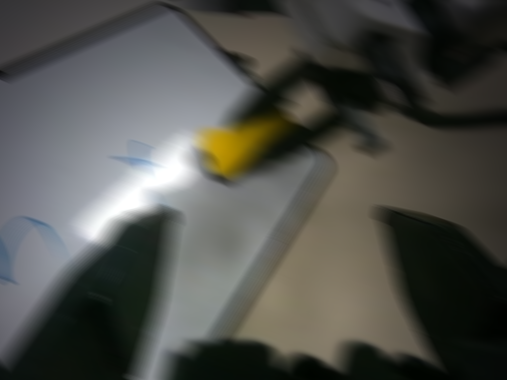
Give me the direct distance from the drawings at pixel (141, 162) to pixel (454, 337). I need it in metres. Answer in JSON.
{"value_m": 0.182}
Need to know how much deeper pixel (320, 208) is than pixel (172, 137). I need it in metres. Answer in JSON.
{"value_m": 0.036}
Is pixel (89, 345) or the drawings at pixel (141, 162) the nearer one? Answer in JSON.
{"value": "pixel (89, 345)"}
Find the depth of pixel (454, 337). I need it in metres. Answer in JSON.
{"value_m": 0.069}
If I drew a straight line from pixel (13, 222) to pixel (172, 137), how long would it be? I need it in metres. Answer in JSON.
{"value_m": 0.103}
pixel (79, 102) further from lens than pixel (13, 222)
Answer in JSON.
{"value": true}
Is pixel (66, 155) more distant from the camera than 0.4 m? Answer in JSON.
{"value": false}
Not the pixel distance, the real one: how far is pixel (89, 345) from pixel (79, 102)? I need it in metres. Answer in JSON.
{"value_m": 0.177}
